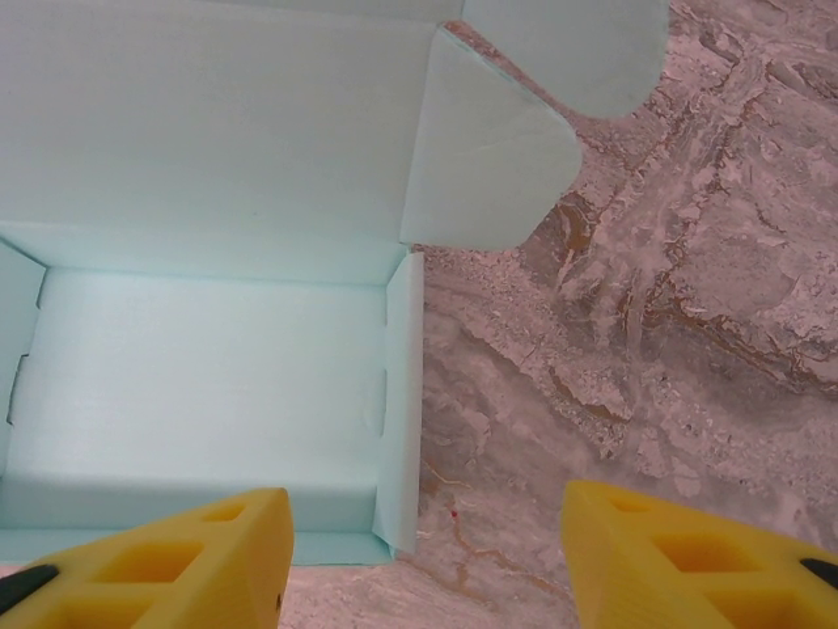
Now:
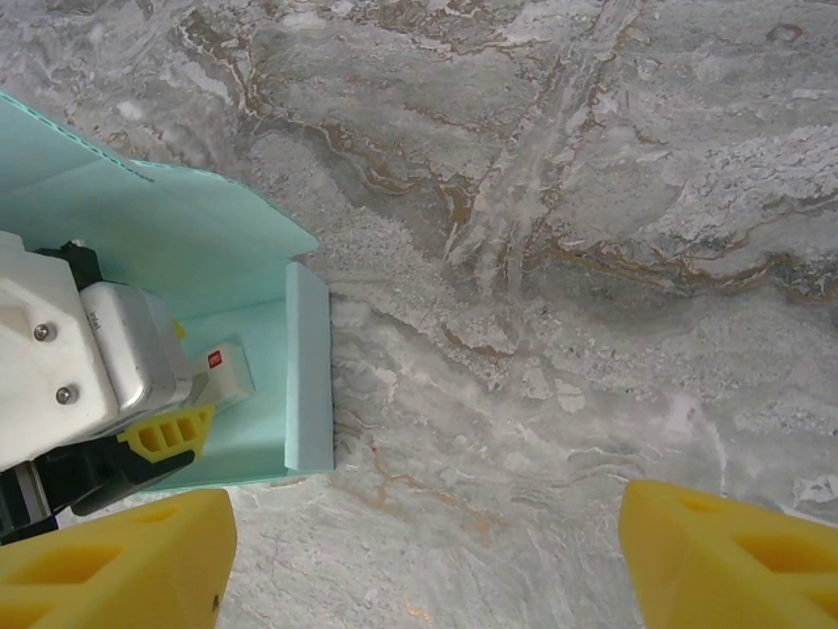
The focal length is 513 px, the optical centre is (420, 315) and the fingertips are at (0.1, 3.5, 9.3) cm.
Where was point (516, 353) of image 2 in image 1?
[632, 419]
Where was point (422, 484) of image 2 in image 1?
[515, 564]
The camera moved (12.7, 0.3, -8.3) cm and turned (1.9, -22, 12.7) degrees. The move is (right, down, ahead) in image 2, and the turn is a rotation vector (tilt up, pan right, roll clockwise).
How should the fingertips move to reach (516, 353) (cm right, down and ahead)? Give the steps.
Same point in image 1: (632, 419)
Lens distortion: small
Corrected for the turn = (632, 419) rotated by (-1.9, 22, -12.7) degrees = (954, 380)
Parallax in x = 954 - 516 = 438 px
Pixels from centre = 954 - 420 = 534 px
Depth = (focal length * move right - pixels from centre * move ahead) / parallax = (513 * 12.7 - 534 * (-8.3)) / 438 = (6515.1 - (-4432.2)) / 438 = 10947.3 / 438 = 25.0 cm
Right of the camera = (x - centre x) * depth / focal length = (516 - 420) * 25.0 / 513 = 4.7 cm
Down from the camera = (y - centre y) * depth / focal length = (353 - 315) * 25.0 / 513 = 1.9 cm
Offset = (right, down, depth) - fingertips = (4.7, 1.9, 25.0) - (0.1, 3.5, 9.3) = (4.6, -1.6, 15.7) cm
Between the fingers? no
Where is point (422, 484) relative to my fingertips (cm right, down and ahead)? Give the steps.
Same point in image 1: (515, 564)
Lens distortion: small
Corrected for the turn = (515, 564) rotated by (-1.9, 22, -12.7) degrees = (821, 579)
Parallax in x = 821 - 422 = 399 px
Pixels from centre = 821 - 420 = 401 px
Depth = (focal length * move right - pixels from centre * move ahead) / parallax = (513 * 12.7 - 401 * (-8.3)) / 399 = (6515.1 - (-3328.3)) / 399 = 9843.4 / 399 = 24.7 cm
Right of the camera = (x - centre x) * depth / focal length = (422 - 420) * 24.7 / 513 = 0.1 cm
Down from the camera = (y - centre y) * depth / focal length = (484 - 315) * 24.7 / 513 = 8.1 cm
Offset = (right, down, depth) - fingertips = (0.1, 8.1, 24.7) - (0.1, 3.5, 9.3) = (0.0, 4.6, 15.4) cm
Between the fingers? no
